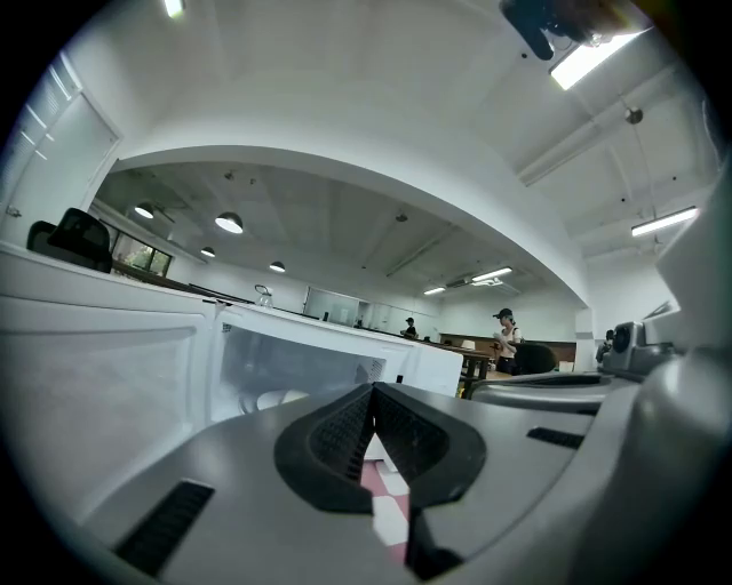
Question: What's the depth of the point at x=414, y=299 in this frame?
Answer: 539.0 centimeters

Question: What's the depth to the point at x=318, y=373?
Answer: 48.7 centimeters

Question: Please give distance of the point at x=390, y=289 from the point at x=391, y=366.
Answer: 509.4 centimeters

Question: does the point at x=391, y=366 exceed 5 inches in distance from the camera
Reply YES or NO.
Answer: YES

